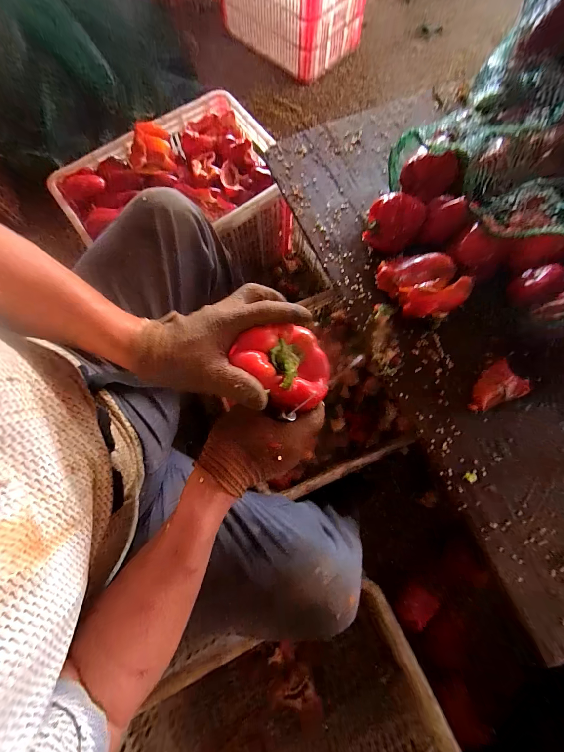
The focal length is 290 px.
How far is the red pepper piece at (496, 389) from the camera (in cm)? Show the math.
Endpoints: (468, 405), (530, 382)
True size ≈ 11.3 cm
Size in the image = √((530 − 468)² + (405 − 382)²) = 66 px
Depth = focal length × true size / size in the image = 290 × 11.3 / 66 = 49.7 cm
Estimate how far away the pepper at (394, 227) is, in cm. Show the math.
Endpoints: (404, 193), (383, 254)
True size ≈ 12.2 cm
Size in the image = √((404 − 383)² + (254 − 193)²) = 65 px
Depth = focal length × true size / size in the image = 290 × 12.2 / 65 = 54.4 cm
